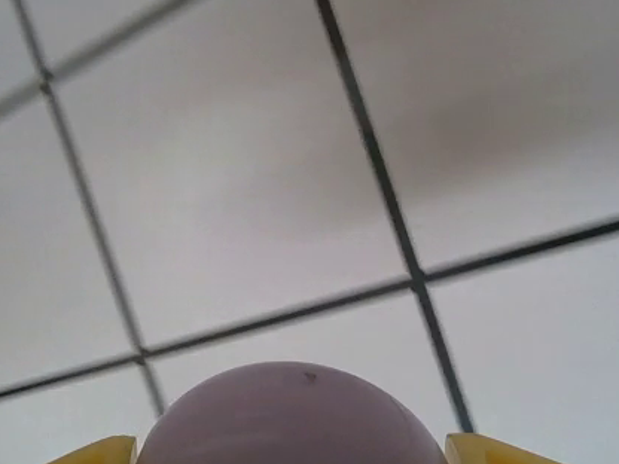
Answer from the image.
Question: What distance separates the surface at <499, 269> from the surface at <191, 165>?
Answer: 9.6 centimeters.

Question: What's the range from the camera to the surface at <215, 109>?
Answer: 17.7 centimeters.

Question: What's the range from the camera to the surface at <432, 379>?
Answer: 16.3 centimeters.

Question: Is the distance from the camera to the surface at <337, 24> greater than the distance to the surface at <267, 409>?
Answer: Yes.

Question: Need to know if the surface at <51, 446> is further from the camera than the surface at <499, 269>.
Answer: Yes.

